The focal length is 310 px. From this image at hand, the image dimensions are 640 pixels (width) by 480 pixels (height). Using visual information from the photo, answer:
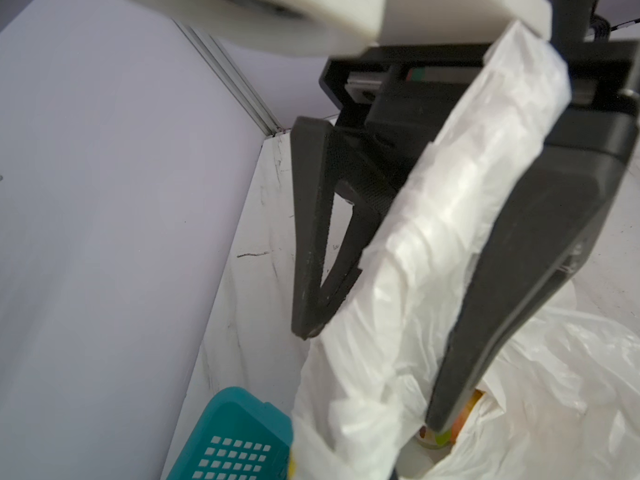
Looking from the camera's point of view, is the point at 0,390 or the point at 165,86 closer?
the point at 0,390

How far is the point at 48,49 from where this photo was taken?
42.9 centimetres

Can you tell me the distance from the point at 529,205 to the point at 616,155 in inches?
0.76

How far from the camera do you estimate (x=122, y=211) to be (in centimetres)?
47.6

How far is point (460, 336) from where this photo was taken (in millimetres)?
79

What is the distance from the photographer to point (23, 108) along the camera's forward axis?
401 millimetres

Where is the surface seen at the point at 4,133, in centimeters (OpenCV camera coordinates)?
(-33.2, -10.5, 38.5)

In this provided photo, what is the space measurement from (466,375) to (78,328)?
1.551 ft

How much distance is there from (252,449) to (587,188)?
39.2cm

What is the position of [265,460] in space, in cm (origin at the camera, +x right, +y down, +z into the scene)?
(-6.1, 23.8, 36.4)

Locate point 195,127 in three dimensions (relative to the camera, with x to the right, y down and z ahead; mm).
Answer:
(-215, -185, 599)

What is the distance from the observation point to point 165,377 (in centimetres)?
49.1

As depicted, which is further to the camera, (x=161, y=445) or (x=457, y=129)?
(x=161, y=445)

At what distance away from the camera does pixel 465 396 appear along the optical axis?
0.083 meters

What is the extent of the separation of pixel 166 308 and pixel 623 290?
581 mm

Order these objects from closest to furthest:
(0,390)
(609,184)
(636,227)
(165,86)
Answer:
(609,184) → (636,227) → (0,390) → (165,86)

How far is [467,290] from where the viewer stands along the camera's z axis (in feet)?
0.253

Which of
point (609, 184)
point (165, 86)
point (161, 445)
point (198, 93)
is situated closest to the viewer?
point (609, 184)

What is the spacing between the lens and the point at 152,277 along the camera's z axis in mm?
499

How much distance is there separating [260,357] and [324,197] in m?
0.388

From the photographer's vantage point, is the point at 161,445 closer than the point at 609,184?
No

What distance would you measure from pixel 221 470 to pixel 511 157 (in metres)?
0.387

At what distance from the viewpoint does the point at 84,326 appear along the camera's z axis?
420mm
